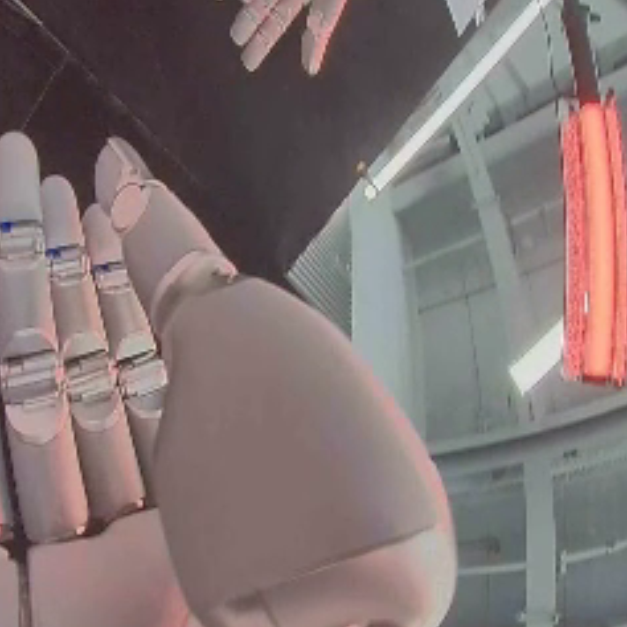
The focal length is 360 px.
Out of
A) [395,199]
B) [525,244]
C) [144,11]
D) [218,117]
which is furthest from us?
[395,199]

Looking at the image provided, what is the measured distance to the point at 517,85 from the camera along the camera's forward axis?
2.82m

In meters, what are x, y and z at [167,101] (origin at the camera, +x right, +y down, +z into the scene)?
(-0.383, -0.475, 0.860)

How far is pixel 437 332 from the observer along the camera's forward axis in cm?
301.4

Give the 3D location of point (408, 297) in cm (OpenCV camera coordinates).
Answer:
(81.2, -10.1, 304.8)

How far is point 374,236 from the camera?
264.9 centimetres

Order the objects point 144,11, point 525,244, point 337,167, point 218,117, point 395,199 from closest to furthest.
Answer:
1. point 144,11
2. point 218,117
3. point 337,167
4. point 525,244
5. point 395,199

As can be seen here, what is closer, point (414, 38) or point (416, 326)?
point (414, 38)

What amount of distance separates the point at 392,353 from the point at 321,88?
177.4 cm

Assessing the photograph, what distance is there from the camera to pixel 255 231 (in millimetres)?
1186

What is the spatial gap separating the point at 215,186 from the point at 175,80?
0.29 m

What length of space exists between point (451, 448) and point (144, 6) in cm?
212.2

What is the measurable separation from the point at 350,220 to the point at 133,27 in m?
1.76

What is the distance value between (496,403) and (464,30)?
2123mm

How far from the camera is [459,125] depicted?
268.9 cm

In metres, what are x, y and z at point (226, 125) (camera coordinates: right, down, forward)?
(-0.242, -0.447, 0.975)

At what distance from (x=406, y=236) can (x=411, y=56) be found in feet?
7.49

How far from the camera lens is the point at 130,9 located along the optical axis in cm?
68.1

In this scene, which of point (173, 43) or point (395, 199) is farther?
point (395, 199)

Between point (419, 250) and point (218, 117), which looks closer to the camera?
point (218, 117)

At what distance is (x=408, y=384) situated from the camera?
2709mm

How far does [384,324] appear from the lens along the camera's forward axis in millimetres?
2502

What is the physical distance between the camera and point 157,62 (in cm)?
78.9
